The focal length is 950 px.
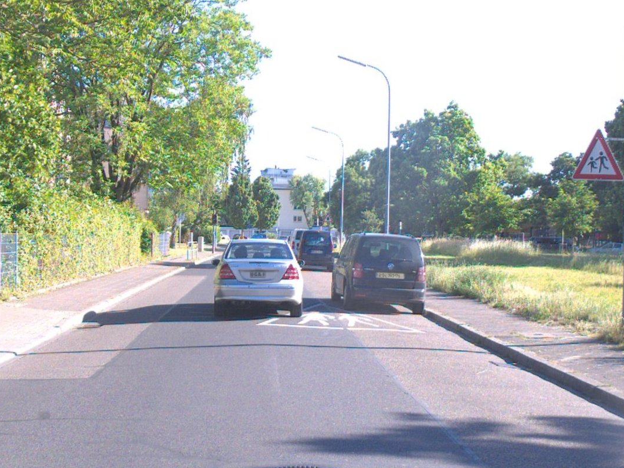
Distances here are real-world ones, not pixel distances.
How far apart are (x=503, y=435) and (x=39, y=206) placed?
57.7 ft

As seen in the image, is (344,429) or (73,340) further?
(73,340)

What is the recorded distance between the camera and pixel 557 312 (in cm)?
1849

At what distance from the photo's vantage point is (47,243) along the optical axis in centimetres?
2367

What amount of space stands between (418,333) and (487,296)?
23.3ft

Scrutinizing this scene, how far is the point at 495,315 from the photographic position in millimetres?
19234

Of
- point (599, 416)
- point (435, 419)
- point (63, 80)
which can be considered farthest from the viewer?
point (63, 80)

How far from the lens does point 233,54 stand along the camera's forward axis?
1545 inches

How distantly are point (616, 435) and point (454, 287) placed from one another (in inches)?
673

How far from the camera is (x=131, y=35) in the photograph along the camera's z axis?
21.3m

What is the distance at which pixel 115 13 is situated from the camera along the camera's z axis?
17370 mm

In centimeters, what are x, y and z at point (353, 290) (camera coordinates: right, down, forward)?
(87, 114, 2008)

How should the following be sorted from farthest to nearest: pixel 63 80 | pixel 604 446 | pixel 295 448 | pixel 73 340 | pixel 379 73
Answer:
pixel 379 73, pixel 63 80, pixel 73 340, pixel 604 446, pixel 295 448

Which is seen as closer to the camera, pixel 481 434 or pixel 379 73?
pixel 481 434

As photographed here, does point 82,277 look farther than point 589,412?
Yes

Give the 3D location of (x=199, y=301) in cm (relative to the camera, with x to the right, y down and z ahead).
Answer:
(-264, 151, 2221)

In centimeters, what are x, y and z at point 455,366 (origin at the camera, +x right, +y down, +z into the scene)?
(182, 160, 1212)

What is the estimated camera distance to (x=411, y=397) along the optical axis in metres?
9.59

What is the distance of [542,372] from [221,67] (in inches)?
1156

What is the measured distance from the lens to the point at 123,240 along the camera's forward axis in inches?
1459

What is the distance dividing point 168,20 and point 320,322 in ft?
19.4

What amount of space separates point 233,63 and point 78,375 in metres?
30.6

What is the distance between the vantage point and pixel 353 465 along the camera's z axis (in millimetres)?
6514
